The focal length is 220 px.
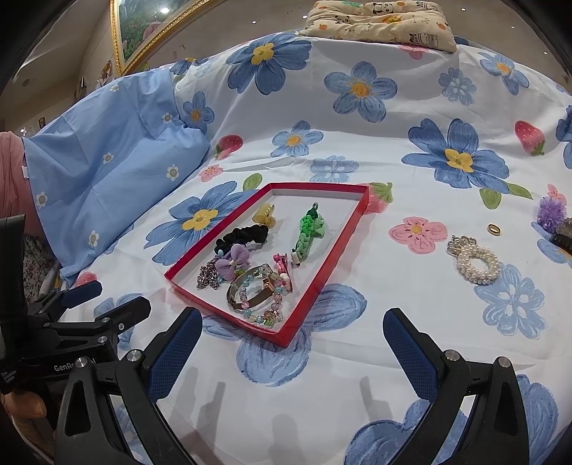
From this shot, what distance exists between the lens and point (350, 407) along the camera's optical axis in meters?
0.122

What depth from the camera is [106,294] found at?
29.1 centimetres

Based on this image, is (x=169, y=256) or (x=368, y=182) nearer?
(x=169, y=256)

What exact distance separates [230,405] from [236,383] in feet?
0.070

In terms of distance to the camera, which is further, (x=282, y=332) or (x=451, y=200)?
(x=451, y=200)

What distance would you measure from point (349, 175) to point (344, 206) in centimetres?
11.9

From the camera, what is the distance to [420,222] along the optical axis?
277mm

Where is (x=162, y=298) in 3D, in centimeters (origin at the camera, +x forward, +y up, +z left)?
(25.8, -7.3, 17.5)

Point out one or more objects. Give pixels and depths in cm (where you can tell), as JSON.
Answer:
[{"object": "pearl bracelet", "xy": [474, 259]}, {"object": "shallow red tray", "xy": [314, 285], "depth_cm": 21.3}, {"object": "cream panda-print cushion", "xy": [382, 21]}, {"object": "purple pompom", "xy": [550, 210]}, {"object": "gold ring", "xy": [493, 229]}]

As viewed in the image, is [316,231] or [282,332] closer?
[282,332]

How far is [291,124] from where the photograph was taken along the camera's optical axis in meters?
0.549

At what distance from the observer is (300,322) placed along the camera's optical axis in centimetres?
19.8

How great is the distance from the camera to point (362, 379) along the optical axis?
13.8 centimetres

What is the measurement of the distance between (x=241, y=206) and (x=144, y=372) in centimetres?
36.0

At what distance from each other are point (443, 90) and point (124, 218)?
3.007ft

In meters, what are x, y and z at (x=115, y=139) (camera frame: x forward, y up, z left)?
(0.541, 0.388, 0.644)

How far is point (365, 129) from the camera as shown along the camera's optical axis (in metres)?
0.474

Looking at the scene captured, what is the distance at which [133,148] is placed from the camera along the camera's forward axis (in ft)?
1.926
